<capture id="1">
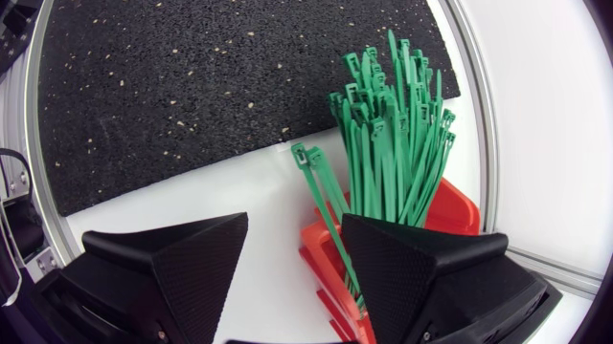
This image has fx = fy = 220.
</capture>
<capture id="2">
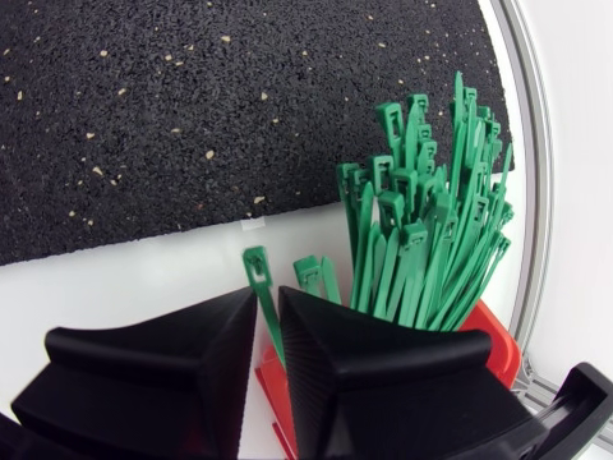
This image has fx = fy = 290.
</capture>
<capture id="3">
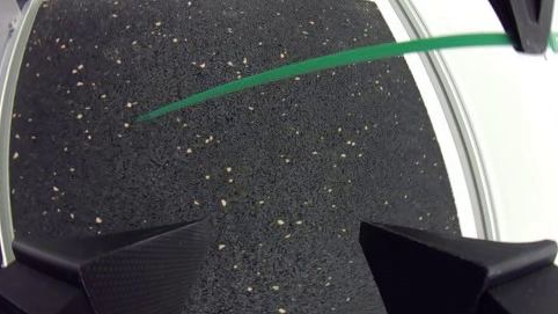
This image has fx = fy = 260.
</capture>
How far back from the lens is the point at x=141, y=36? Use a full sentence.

The image puts the point at x=141, y=36 at a depth of 25.3cm.

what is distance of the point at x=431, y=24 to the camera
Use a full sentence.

From the lens, the point at x=431, y=24 is about 45.3cm away.

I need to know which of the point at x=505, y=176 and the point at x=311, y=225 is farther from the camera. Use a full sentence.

Comparing the point at x=505, y=176 with the point at x=311, y=225, the object at greater depth is the point at x=505, y=176.

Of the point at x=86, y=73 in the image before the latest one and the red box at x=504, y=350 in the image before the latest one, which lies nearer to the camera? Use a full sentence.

Between the point at x=86, y=73 in the image before the latest one and the red box at x=504, y=350 in the image before the latest one, the lens is nearest to the point at x=86, y=73 in the image before the latest one.

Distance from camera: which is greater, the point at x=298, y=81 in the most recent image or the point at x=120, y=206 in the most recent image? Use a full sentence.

Of the point at x=298, y=81 in the most recent image and the point at x=120, y=206 in the most recent image, the camera is farther from the point at x=298, y=81 in the most recent image.

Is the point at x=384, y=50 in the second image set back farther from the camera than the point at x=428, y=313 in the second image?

Yes

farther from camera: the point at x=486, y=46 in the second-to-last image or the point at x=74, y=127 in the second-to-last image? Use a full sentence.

Checking the point at x=486, y=46 in the second-to-last image against the point at x=74, y=127 in the second-to-last image, the farther from the camera turns out to be the point at x=486, y=46 in the second-to-last image.

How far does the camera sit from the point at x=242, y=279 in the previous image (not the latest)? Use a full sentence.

Looking through the camera, the point at x=242, y=279 in the previous image (not the latest) is about 17.8cm away.

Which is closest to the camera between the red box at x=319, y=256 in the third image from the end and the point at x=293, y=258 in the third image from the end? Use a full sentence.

Of the red box at x=319, y=256 in the third image from the end and the point at x=293, y=258 in the third image from the end, nearest the camera position is the red box at x=319, y=256 in the third image from the end.

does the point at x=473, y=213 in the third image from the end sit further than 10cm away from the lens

Yes

